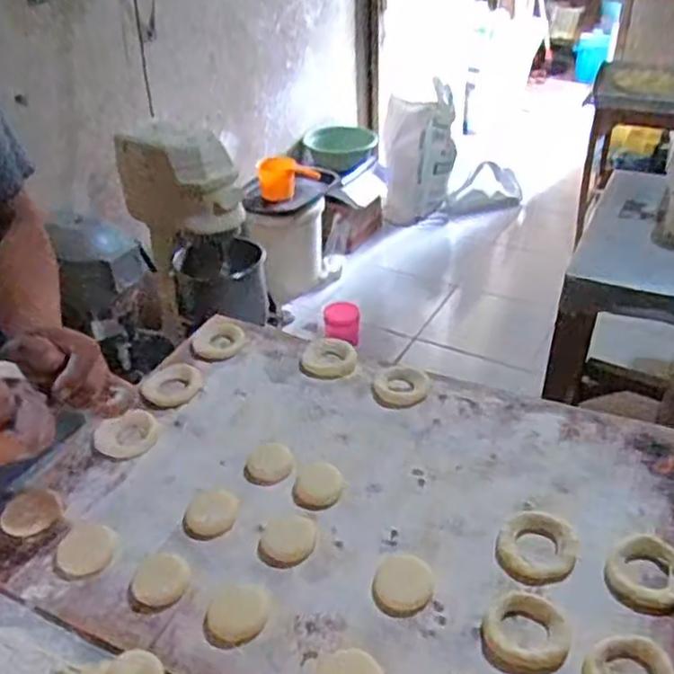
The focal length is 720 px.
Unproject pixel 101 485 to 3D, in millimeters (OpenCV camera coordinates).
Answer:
(-229, 145, 696)

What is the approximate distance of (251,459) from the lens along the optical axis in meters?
0.704

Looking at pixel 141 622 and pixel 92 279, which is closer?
pixel 141 622

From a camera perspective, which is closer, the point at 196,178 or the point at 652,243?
the point at 652,243

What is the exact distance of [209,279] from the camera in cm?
213.3

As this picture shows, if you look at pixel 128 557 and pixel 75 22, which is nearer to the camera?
pixel 128 557

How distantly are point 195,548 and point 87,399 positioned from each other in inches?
6.33

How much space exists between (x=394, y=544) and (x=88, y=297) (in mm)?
1388

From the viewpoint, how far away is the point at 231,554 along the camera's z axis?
62.3 centimetres

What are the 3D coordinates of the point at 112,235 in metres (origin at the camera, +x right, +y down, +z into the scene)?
(-0.548, -0.249, 1.747)

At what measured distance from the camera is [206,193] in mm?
1978

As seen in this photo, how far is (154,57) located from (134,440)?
2.041 m

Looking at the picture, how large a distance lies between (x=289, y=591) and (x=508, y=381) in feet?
5.845

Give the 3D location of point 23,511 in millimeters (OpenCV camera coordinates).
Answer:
(-294, 164, 671)

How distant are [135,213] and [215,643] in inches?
72.83

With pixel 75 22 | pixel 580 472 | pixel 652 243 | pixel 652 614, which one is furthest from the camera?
pixel 75 22

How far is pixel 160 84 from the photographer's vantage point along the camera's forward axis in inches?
96.33

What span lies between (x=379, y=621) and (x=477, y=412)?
0.271 m

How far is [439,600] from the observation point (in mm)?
574

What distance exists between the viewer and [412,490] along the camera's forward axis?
26.71 inches

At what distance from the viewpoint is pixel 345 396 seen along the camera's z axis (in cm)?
79.4

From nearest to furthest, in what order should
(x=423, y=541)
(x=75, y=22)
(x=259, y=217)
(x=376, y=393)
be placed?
(x=423, y=541), (x=376, y=393), (x=75, y=22), (x=259, y=217)

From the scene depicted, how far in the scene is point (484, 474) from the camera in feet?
2.262
